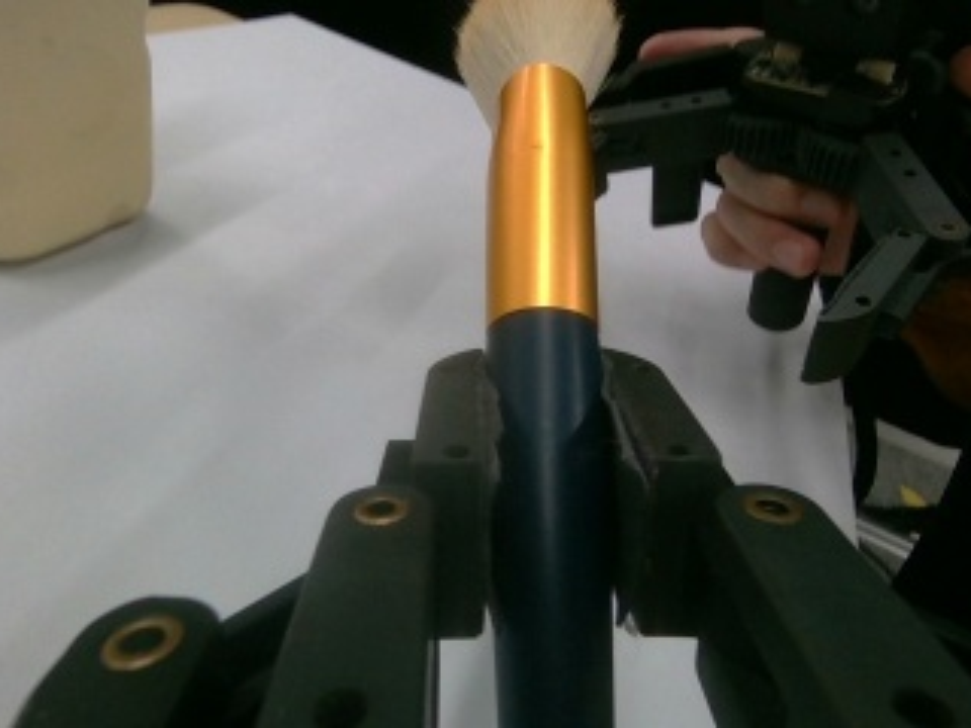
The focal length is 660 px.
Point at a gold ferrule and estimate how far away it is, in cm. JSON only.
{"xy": [541, 235], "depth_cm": 8.9}
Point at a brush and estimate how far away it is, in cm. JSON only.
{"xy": [553, 392], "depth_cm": 8.1}
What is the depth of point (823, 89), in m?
0.198
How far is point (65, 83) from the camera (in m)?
0.215
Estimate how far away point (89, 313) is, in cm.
23.3
